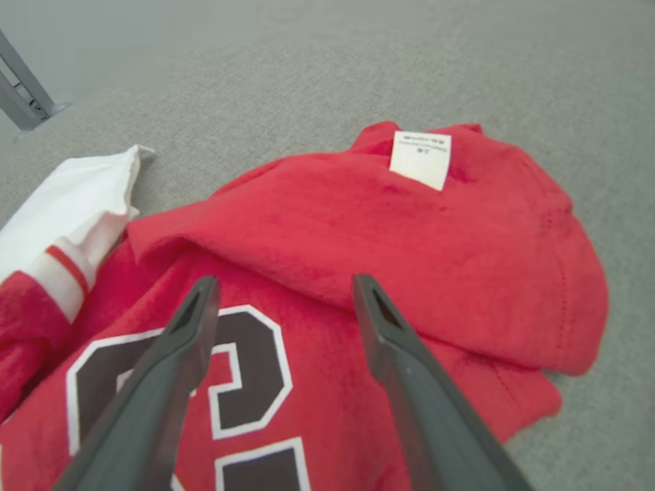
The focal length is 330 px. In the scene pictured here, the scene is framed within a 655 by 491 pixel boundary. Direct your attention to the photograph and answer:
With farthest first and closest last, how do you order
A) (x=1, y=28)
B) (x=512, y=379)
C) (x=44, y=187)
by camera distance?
(x=1, y=28) → (x=44, y=187) → (x=512, y=379)

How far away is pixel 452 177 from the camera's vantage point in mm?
159

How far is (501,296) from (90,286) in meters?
0.151

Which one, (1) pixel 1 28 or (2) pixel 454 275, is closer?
(2) pixel 454 275

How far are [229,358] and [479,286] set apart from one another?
97 millimetres

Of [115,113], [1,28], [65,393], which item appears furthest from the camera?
[1,28]

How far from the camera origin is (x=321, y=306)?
130 millimetres

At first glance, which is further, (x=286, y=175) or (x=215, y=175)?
(x=215, y=175)

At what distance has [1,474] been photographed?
0.078m

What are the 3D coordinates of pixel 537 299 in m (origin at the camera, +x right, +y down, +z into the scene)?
(0.079, 0.020, 0.131)

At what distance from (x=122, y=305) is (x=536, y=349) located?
0.157 meters

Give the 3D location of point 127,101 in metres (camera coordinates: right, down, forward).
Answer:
(-0.156, -0.113, 0.250)

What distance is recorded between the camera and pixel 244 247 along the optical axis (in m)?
0.122

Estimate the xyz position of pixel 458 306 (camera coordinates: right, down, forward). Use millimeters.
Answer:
(48, 23, 127)

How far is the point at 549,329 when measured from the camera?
0.128m

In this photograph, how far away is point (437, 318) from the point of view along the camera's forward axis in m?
0.124

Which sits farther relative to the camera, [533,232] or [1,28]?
[1,28]

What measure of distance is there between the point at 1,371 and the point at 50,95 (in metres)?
0.572

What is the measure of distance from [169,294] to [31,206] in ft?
0.334

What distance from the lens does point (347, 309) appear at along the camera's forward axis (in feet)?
0.426

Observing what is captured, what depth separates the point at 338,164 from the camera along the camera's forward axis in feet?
0.471

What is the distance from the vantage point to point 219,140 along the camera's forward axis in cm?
20.7
